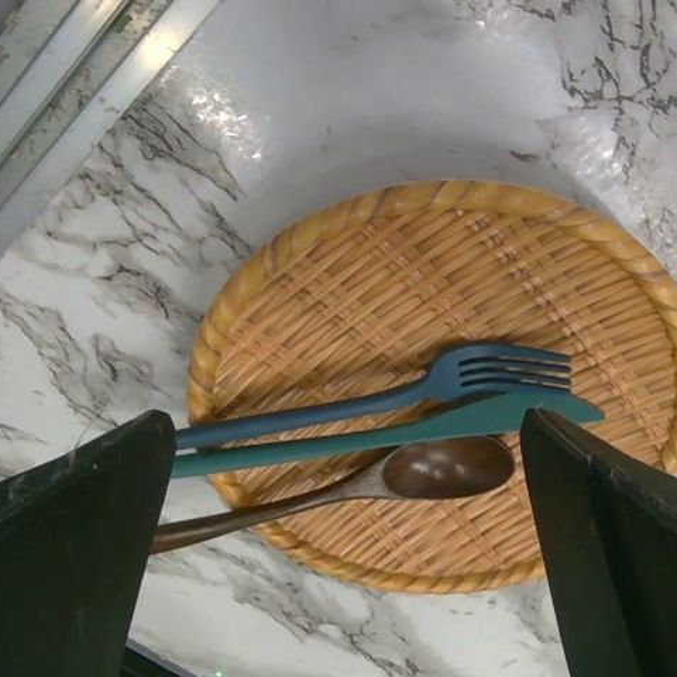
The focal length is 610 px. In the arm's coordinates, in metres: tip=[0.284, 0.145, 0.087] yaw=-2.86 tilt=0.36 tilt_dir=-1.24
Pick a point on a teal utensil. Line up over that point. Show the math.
Teal utensil: pixel (487, 416)
Spot straight below the gripper: (358, 312)
Gap right in the picture ≈ 0.045 m
Gap up in the picture ≈ -0.039 m
Picture right, in the arm's axes = (cos(yaw), sin(yaw)) = (cos(-2.86), sin(-2.86)) = (-0.961, -0.278)
Picture up, in the arm's axes = (-sin(yaw), cos(yaw)) = (0.278, -0.961)
Move = gap right * picture right + gap up * picture up = 0.045 * (-0.961, -0.278) + (-0.039) * (0.278, -0.961) = (-0.054, 0.025) m
New position = tip + move = (0.284, 0.145) + (-0.054, 0.025) = (0.230, 0.170) m
Distance to move = sqrt((-0.054)^2 + 0.025^2) = 0.060 m
Lined up already (within 0.02 m)? 0.060 >= 0.02, so no
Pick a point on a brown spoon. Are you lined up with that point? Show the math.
Brown spoon: pixel (446, 468)
Spot straight below the gripper: (358, 312)
Gap right in the picture ≈ 0.031 m
Gap up in the picture ≈ -0.061 m
Picture right, in the arm's axes = (cos(yaw), sin(yaw)) = (cos(-2.86), sin(-2.86)) = (-0.961, -0.278)
Picture up, in the arm's axes = (-sin(yaw), cos(yaw)) = (0.278, -0.961)
Move = gap right * picture right + gap up * picture up = 0.031 * (-0.961, -0.278) + (-0.061) * (0.278, -0.961) = (-0.047, 0.050) m
New position = tip + move = (0.284, 0.145) + (-0.047, 0.050) = (0.237, 0.195) m
Distance to move = sqrt((-0.047)^2 + 0.050^2) = 0.069 m
Lined up (within 0.02 m)? 0.069 >= 0.02, so no
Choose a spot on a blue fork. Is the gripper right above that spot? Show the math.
Blue fork: pixel (484, 367)
Spot straight below the gripper: (358, 312)
Gap right in the picture ≈ 0.043 m
Gap up in the picture ≈ -0.022 m
Picture right, in the arm's axes = (cos(yaw), sin(yaw)) = (cos(-2.86), sin(-2.86)) = (-0.961, -0.278)
Picture up, in the arm's axes = (-sin(yaw), cos(yaw)) = (0.278, -0.961)
Move = gap right * picture right + gap up * picture up = 0.043 * (-0.961, -0.278) + (-0.022) * (0.278, -0.961) = (-0.047, 0.009) m
New position = tip + move = (0.284, 0.145) + (-0.047, 0.009) = (0.237, 0.154) m
Distance to move = sqrt((-0.047)^2 + 0.009^2) = 0.048 m
Lined up (within 0.02 m)? 0.048 >= 0.02, so no
